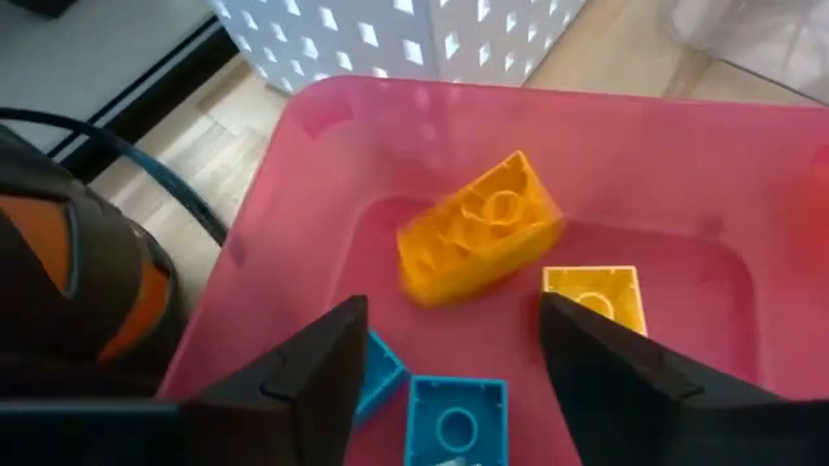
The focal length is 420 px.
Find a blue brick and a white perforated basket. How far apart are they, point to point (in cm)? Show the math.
Blue brick: at (456, 427), depth: about 13.6 cm
White perforated basket: at (461, 40), depth: about 14.7 cm
Offset in the image plane: about 13.1 cm
Depth offset = 14.7 - 13.6 = 1.1 cm
Straight-line distance = sqrt(offset in the image plane^2 + depth offset^2) = sqrt(13.1^2 + 1.1^2) = 13.1 cm
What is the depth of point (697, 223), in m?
0.17
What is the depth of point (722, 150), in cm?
13.5
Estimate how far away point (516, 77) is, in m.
0.20
